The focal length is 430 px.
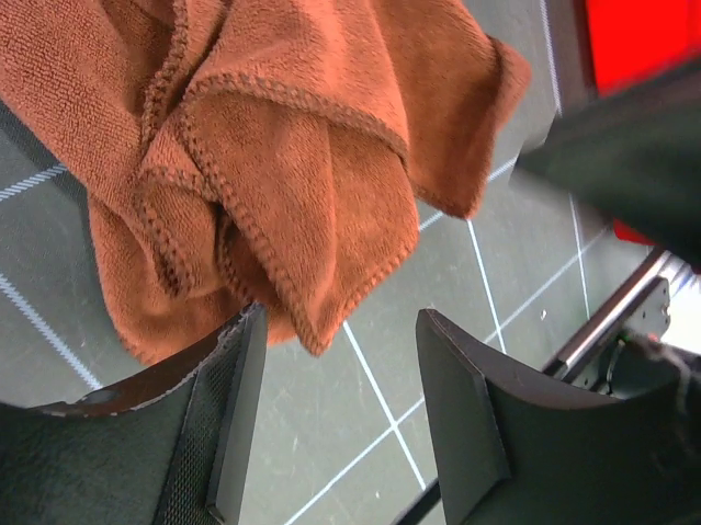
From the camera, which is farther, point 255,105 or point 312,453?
point 312,453

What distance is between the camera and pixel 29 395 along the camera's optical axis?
163 mm

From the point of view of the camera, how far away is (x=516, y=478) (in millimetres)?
66

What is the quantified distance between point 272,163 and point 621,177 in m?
0.111

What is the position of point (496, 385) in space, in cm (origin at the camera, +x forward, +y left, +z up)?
(7.9, -2.7, -2.3)

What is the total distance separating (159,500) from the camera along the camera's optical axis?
6.8cm

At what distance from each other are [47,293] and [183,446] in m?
0.122

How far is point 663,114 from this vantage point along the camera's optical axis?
0.117 meters

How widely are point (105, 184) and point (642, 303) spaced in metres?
0.458

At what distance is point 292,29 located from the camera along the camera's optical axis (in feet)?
0.459

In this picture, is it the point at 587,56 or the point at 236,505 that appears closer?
the point at 236,505

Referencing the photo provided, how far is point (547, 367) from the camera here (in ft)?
1.185

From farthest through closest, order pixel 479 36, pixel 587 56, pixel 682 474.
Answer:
pixel 587 56, pixel 479 36, pixel 682 474

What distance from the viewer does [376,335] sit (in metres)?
0.251

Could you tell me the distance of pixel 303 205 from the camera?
144 mm

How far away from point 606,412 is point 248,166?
0.404ft

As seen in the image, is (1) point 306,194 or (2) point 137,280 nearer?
(1) point 306,194

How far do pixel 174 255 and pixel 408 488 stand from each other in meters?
0.240

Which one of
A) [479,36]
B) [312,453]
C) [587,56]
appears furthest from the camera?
[587,56]

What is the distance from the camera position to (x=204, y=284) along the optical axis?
15.9cm

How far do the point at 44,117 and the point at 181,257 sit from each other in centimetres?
5.8

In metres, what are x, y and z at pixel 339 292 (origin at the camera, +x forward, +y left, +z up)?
(0.166, 0.004, -0.011)

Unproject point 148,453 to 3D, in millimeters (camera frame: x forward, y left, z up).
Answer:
(61, 29, -27)
